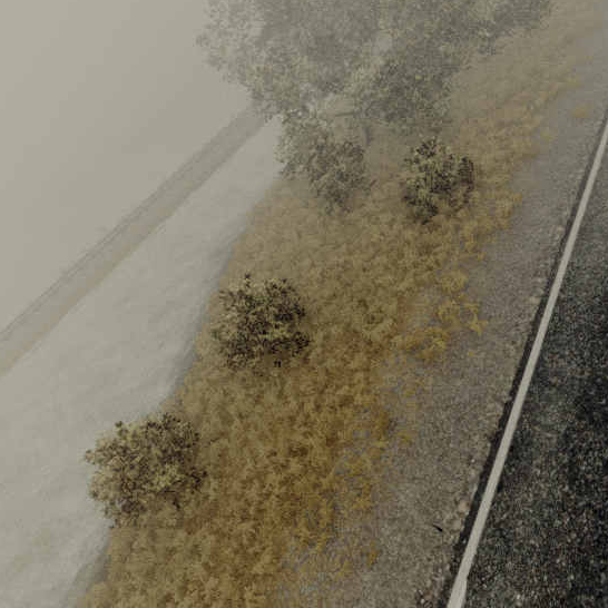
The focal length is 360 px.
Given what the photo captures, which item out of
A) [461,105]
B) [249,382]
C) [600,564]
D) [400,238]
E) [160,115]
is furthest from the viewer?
[160,115]

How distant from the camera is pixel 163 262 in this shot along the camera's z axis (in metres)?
24.4

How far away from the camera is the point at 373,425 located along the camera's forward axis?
9.62m

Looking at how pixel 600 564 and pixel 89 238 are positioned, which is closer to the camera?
pixel 600 564

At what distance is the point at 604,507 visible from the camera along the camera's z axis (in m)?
6.32

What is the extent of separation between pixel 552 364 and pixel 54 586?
16.2 metres

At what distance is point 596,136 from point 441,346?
412 inches

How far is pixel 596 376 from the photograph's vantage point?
306 inches

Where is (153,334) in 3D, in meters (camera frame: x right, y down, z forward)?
(-7.91, 1.63, 18.77)

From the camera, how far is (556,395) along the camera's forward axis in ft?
25.9

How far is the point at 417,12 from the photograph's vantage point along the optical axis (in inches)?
601

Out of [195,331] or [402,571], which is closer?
[402,571]

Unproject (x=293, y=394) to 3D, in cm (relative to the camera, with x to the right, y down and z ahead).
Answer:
(-34, 300, 1166)

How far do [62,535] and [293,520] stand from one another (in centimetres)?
944

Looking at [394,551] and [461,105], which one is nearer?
[394,551]

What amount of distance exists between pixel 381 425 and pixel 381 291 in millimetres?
5083

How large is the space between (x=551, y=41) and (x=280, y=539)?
2626 cm

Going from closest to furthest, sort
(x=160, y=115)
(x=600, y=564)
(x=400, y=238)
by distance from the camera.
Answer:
(x=600, y=564) < (x=400, y=238) < (x=160, y=115)

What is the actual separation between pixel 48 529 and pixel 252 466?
9.16 meters

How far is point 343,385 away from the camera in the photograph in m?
10.7

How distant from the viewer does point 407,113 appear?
1634 centimetres

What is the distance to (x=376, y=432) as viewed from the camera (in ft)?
28.9

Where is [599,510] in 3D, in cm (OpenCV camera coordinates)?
(539, 377, 631)
